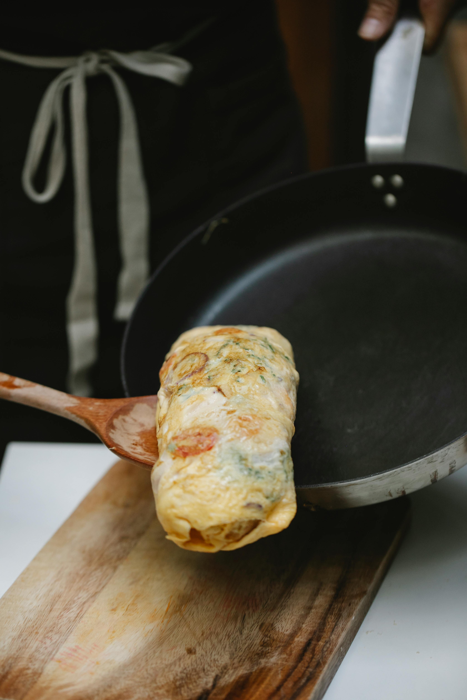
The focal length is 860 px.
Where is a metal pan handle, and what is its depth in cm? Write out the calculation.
Pixel: (393, 92)
Edges: (379, 162), (408, 17)
Span in the image = sqrt((408 - 379)**2 + (162 - 17)**2) = 148 px
True span ~ 12.0 cm
Depth = focal length * true span / span in the image = 860 * 12.0 / 148 = 69.7 cm
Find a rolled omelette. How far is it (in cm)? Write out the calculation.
Pixel: (225, 437)
Edges: (216, 550), (237, 325)
Span in the image = sqrt((237 - 216)**2 + (550 - 325)**2) = 226 px
True span ~ 13.4 cm
Depth = focal length * true span / span in the image = 860 * 13.4 / 226 = 51.0 cm
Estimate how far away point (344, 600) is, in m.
0.568
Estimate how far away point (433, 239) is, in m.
0.711
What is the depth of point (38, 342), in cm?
84.9
